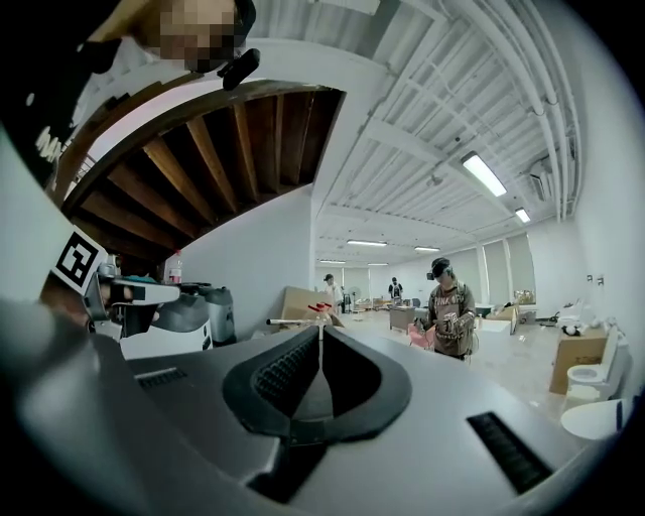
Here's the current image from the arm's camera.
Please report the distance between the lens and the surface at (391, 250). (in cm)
481 cm
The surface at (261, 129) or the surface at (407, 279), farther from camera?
the surface at (407, 279)
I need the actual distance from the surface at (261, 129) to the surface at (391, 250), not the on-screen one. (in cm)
485 cm
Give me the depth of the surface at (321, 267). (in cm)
540 cm
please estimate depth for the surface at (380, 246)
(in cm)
437 cm
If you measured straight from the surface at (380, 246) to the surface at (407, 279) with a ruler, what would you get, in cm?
190 cm
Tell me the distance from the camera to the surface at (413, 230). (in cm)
358 cm
